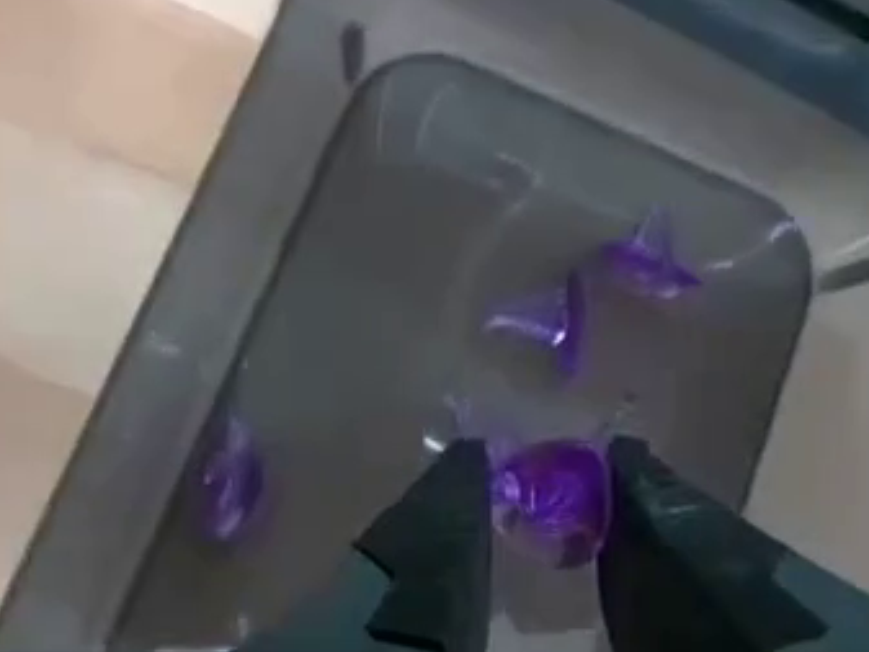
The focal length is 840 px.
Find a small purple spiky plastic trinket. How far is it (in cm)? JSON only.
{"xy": [635, 258], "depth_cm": 19.3}
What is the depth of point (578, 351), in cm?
18.8
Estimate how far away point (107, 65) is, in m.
0.184
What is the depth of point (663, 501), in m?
0.086
